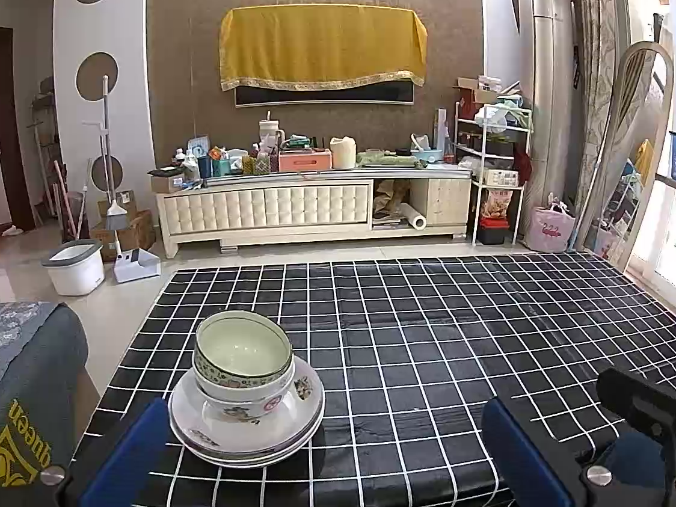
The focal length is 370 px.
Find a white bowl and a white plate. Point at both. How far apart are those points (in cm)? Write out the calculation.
White bowl: at (242, 349), depth ≈ 36.5 cm
White plate: at (198, 424), depth ≈ 36.5 cm
Difference in the image plane ≈ 10.2 cm
Depth difference = 36.5 - 36.5 = 0.0 cm
Distance = √(difference in the image plane² + depth difference²) = √(10.2² + 0.0²) = 10.2 cm
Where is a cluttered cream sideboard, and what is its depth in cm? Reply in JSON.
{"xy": [305, 204], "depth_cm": 181.4}
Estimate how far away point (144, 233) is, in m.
1.896
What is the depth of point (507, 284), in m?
0.690
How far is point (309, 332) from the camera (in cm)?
56.7
